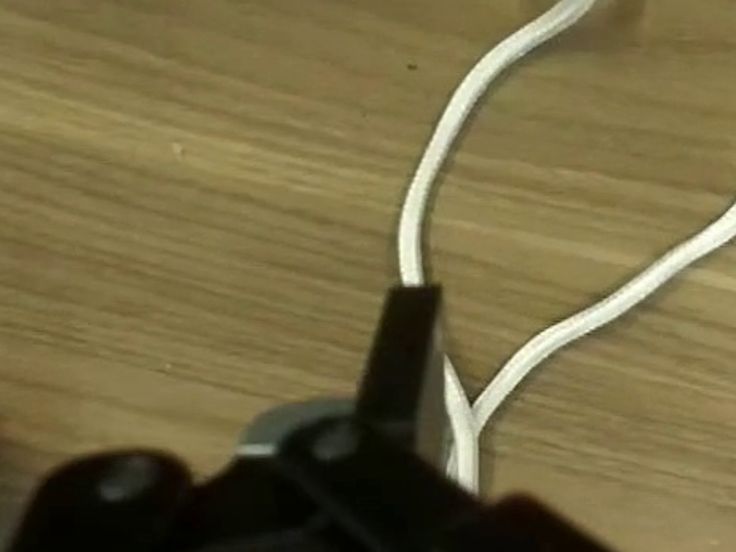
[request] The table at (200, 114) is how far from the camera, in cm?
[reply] about 35.1 centimeters
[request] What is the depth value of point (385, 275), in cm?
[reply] about 36.1 centimeters
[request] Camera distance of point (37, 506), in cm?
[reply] about 11.3 centimeters
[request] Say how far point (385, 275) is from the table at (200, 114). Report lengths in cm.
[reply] about 7.3 centimeters
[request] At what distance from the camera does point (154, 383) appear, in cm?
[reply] about 39.3 centimeters
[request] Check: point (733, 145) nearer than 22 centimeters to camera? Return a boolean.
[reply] false
